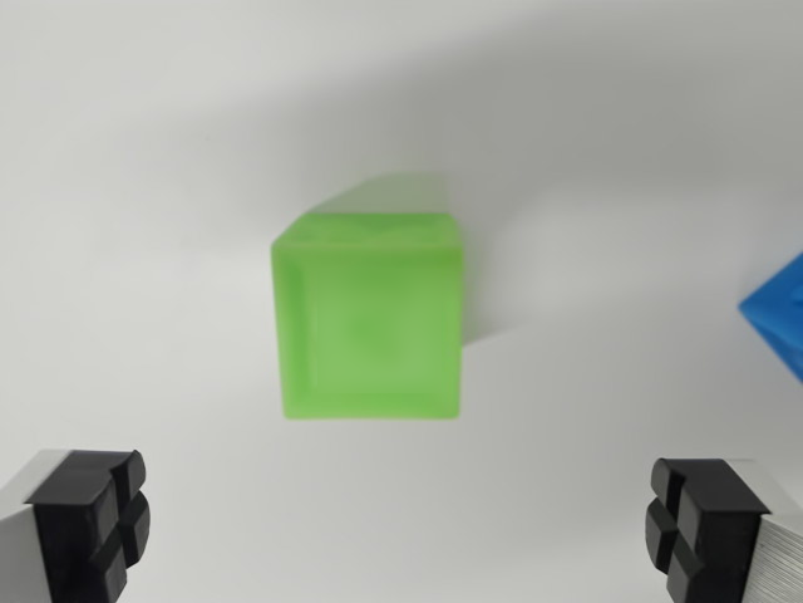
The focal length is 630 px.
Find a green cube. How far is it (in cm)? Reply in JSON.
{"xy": [366, 283], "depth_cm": 18.7}
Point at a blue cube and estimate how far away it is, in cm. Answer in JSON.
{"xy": [773, 308], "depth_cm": 22.0}
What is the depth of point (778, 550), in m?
0.09
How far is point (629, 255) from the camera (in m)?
0.23
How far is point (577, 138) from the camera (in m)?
0.22
